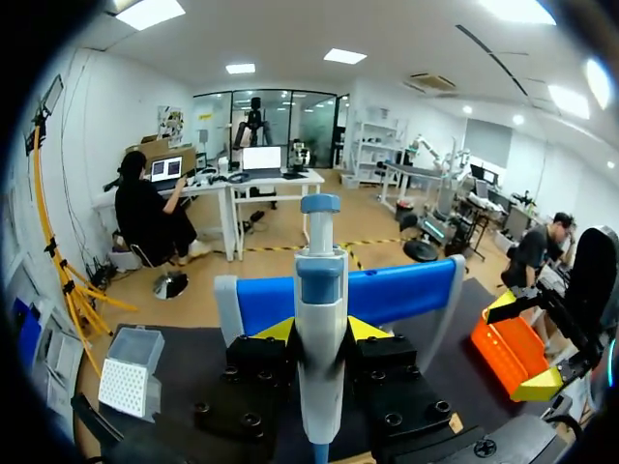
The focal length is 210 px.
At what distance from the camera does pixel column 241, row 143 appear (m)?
2.594 meters.
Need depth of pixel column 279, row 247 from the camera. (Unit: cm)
206.9 centimeters.
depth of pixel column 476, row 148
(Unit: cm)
405.9 centimeters.
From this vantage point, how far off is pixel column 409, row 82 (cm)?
298.0 centimeters.
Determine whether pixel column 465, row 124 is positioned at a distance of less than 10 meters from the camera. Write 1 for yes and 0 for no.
1
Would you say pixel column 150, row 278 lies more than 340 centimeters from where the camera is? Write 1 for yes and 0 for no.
0
